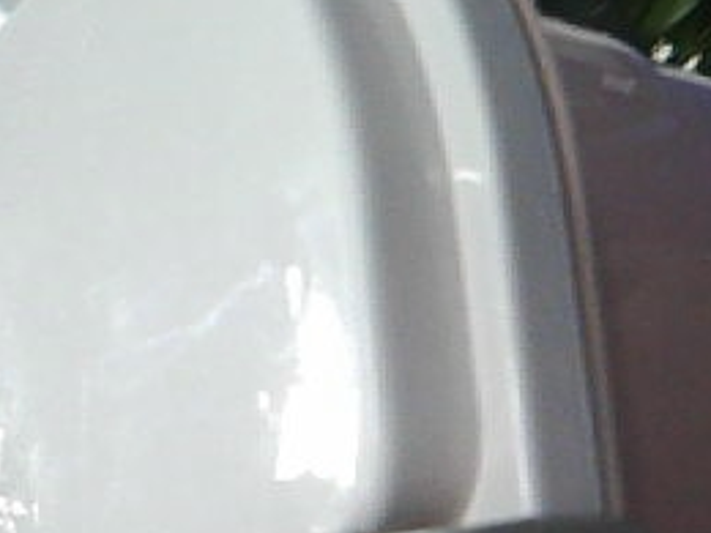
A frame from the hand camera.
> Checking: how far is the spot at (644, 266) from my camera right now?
156 millimeters.
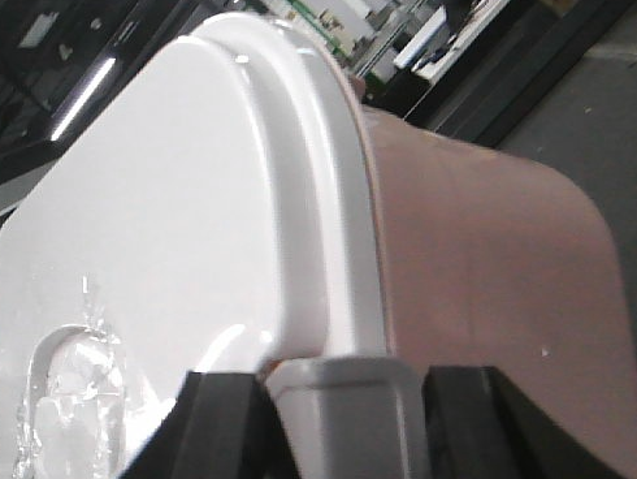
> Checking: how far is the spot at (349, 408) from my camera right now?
104 millimeters.
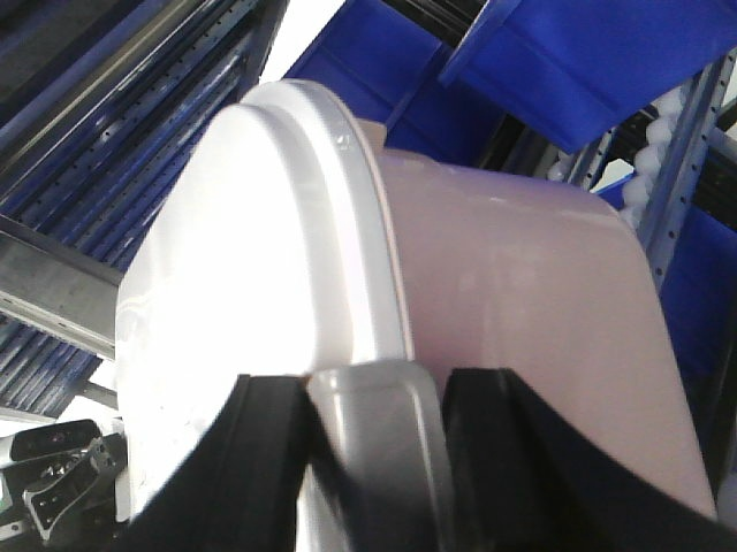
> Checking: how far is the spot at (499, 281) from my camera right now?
157 millimeters.
